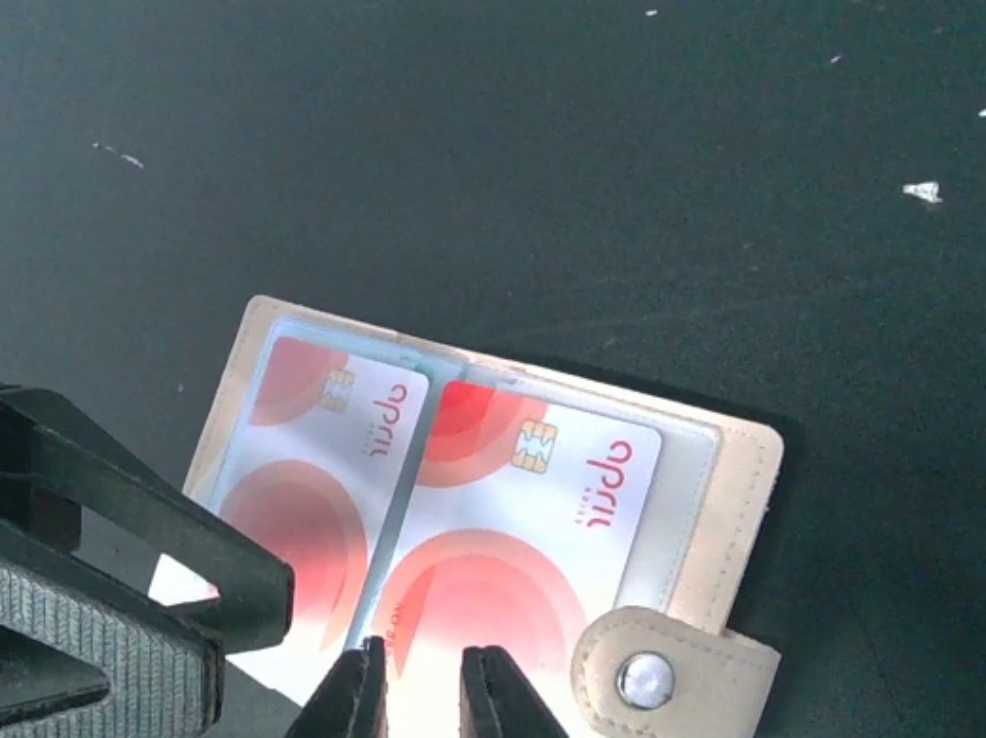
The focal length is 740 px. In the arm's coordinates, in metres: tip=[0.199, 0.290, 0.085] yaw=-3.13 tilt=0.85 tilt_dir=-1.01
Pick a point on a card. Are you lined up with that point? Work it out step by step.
Card: pixel (532, 485)
Where the gripper would land if it went straight down: (570, 663)
Gap right in the image ≈ -0.012 m
Gap up in the image ≈ 0.038 m
Image right, in the arm's axes = (cos(yaw), sin(yaw)) = (cos(-3.13), sin(-3.13)) = (-1.000, -0.012)
Image up, in the arm's axes = (-sin(yaw), cos(yaw)) = (0.012, -1.000)
Move = gap right × image right + gap up × image up = -0.012 × (-1.000, -0.012) + 0.038 × (0.012, -1.000) = (0.012, -0.038) m
New position = tip + move = (0.199, 0.290) + (0.012, -0.038) = (0.211, 0.252) m
Distance to move = √(0.012² + (-0.038)²) = 0.040 m
Lined up (within 0.02 m)? 0.040 ≥ 0.02, so no
